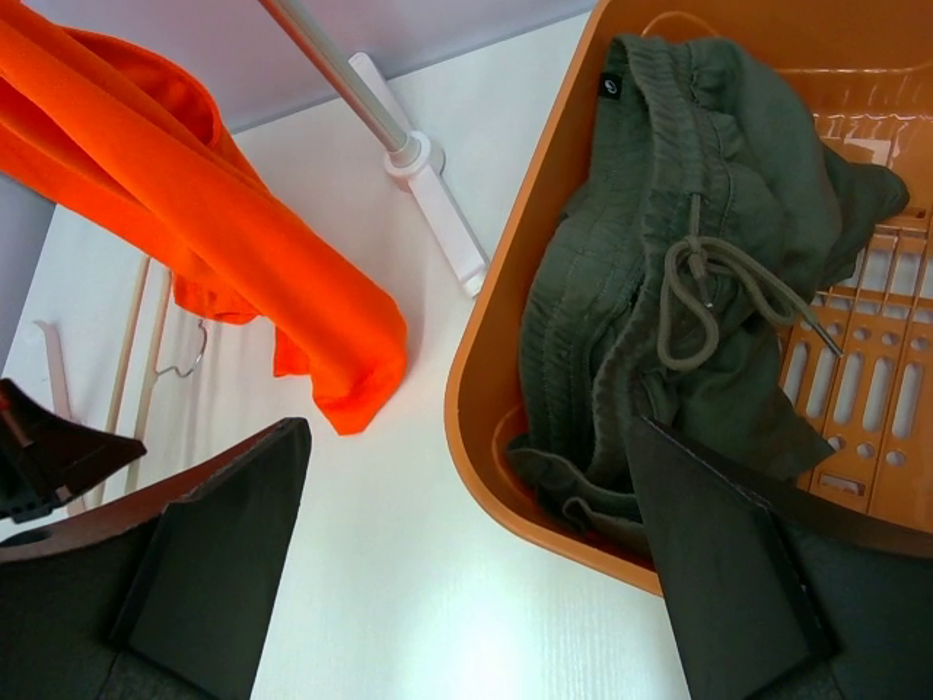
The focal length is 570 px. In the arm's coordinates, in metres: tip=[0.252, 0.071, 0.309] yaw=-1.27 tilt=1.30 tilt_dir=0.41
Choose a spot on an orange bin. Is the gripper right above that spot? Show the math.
Orange bin: pixel (856, 57)
Where the gripper would land: (589, 509)
Offset right in the image ≈ 0.196 m
Offset up in the image ≈ 0.294 m
Image right, in the arm's axes = (cos(yaw), sin(yaw)) = (cos(-1.27), sin(-1.27)) = (0.296, -0.955)
Image up, in the arm's axes = (-sin(yaw), cos(yaw)) = (0.955, 0.296)
Move = offset right × image right + offset up × image up = 0.196 × (0.296, -0.955) + 0.294 × (0.955, 0.296) = (0.339, -0.100) m
New position = tip + move = (0.252, 0.071) + (0.339, -0.100) = (0.591, -0.029) m
Length of the move = √(0.339² + (-0.100)²) = 0.353 m
Lined up (within 0.02 m)? 0.353 ≥ 0.02, so no
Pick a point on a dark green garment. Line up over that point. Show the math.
Dark green garment: pixel (707, 149)
Where the gripper would land: (589, 509)
Offset right in the image ≈ 0.086 m
Offset up in the image ≈ 0.182 m
Image right, in the arm's axes = (cos(yaw), sin(yaw)) = (cos(-1.27), sin(-1.27)) = (0.296, -0.955)
Image up, in the arm's axes = (-sin(yaw), cos(yaw)) = (0.955, 0.296)
Move = offset right × image right + offset up × image up = 0.086 × (0.296, -0.955) + 0.182 × (0.955, 0.296) = (0.199, -0.028) m
New position = tip + move = (0.252, 0.071) + (0.199, -0.028) = (0.451, 0.043) m
Length of the move = √(0.199² + (-0.028)²) = 0.201 m
Already lined up (within 0.02 m)? 0.201 ≥ 0.02, so no
